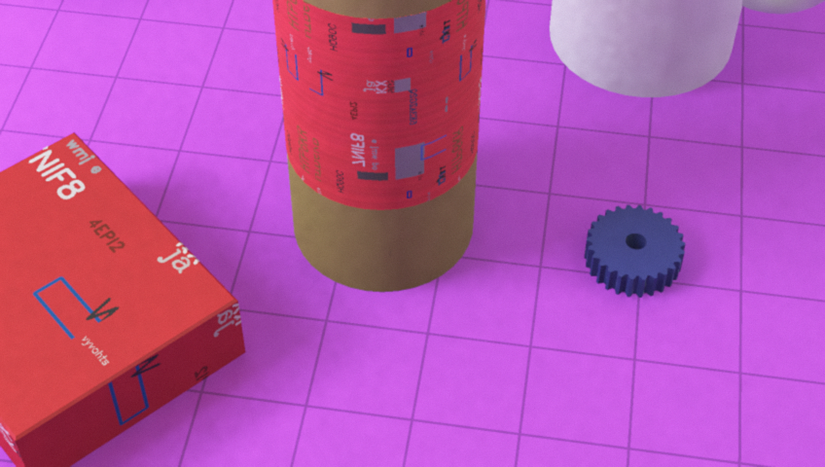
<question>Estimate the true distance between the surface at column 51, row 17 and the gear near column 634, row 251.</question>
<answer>approximately 24.1 centimeters</answer>
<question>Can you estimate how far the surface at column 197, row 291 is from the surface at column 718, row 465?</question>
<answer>approximately 16.1 centimeters</answer>
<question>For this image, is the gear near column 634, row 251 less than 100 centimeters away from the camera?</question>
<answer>yes</answer>
